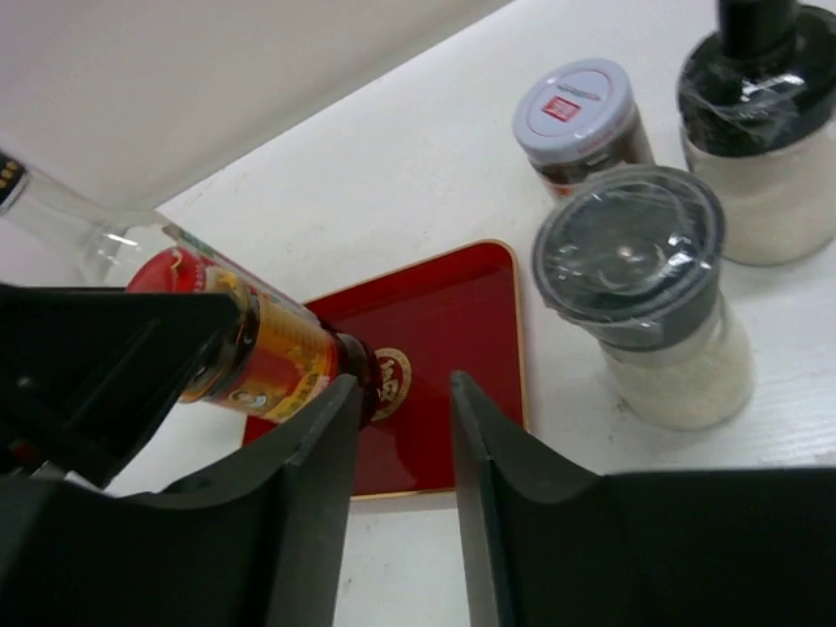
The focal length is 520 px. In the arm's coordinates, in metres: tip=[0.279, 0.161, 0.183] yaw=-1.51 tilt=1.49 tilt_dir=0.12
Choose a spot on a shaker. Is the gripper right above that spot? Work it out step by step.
Shaker: at (625, 261)
Spot straight below the gripper: (591, 503)
Offset right in the image ≈ 0.064 m
Offset up in the image ≈ 0.040 m
Image right, in the arm's axes = (cos(yaw), sin(yaw)) = (cos(-1.51), sin(-1.51)) = (0.061, -0.998)
Image up, in the arm's axes = (-sin(yaw), cos(yaw)) = (0.998, 0.061)
Move = offset right × image right + offset up × image up = 0.064 × (0.061, -0.998) + 0.040 × (0.998, 0.061) = (0.044, -0.061) m
Goal = tip + move = (0.279, 0.161) + (0.044, -0.061) = (0.323, 0.100) m
Distance to move = √(0.044² + (-0.061)²) = 0.075 m
Lined up (within 0.02 m)? 0.075 ≥ 0.02, so no
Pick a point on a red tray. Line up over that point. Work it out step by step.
Red tray: at (446, 310)
Spot straight below the gripper: (591, 503)
Offset right in the image ≈ -0.075 m
Offset up in the image ≈ 0.146 m
Image right, in the arm's axes = (cos(yaw), sin(yaw)) = (cos(-1.51), sin(-1.51)) = (0.061, -0.998)
Image up, in the arm's axes = (-sin(yaw), cos(yaw)) = (0.998, 0.061)
Move = offset right × image right + offset up × image up = -0.075 × (0.061, -0.998) + 0.146 × (0.998, 0.061) = (0.141, 0.084) m
Goal = tip + move = (0.279, 0.161) + (0.141, 0.084) = (0.420, 0.245) m
Distance to move = √(0.141² + 0.084²) = 0.164 m
Lined up to begin with (within 0.02 m)? 0.164 ≥ 0.02, so no
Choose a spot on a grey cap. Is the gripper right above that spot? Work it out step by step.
Grey cap: at (576, 110)
Spot straight below the gripper: (591, 503)
Offset right in the image ≈ 0.059 m (measured parallel to the ground, though from here the point appears left of the landing spot)
Offset up in the image ≈ 0.164 m
Image right, in the arm's axes = (cos(yaw), sin(yaw)) = (cos(-1.51), sin(-1.51)) = (0.061, -0.998)
Image up, in the arm's axes = (-sin(yaw), cos(yaw)) = (0.998, 0.061)
Move = offset right × image right + offset up × image up = 0.059 × (0.061, -0.998) + 0.164 × (0.998, 0.061) = (0.167, -0.049) m
Goal = tip + move = (0.279, 0.161) + (0.167, -0.049) = (0.446, 0.112) m
Distance to move = √(0.167² + (-0.049)²) = 0.174 m
Lined up (within 0.02 m)? 0.174 ≥ 0.02, so no
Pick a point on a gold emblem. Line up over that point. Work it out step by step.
Gold emblem: at (396, 371)
Spot straight below the gripper: (591, 503)
Offset right in the image ≈ -0.119 m
Offset up in the image ≈ 0.109 m
Image right, in the arm's axes = (cos(yaw), sin(yaw)) = (cos(-1.51), sin(-1.51)) = (0.061, -0.998)
Image up, in the arm's axes = (-sin(yaw), cos(yaw)) = (0.998, 0.061)
Move = offset right × image right + offset up × image up = -0.119 × (0.061, -0.998) + 0.109 × (0.998, 0.061) = (0.102, 0.125) m
Goal = tip + move = (0.279, 0.161) + (0.102, 0.125) = (0.381, 0.286) m
Distance to move = √(0.102² + 0.125²) = 0.161 m
Lined up to begin with (within 0.02 m)? 0.161 ≥ 0.02, so no
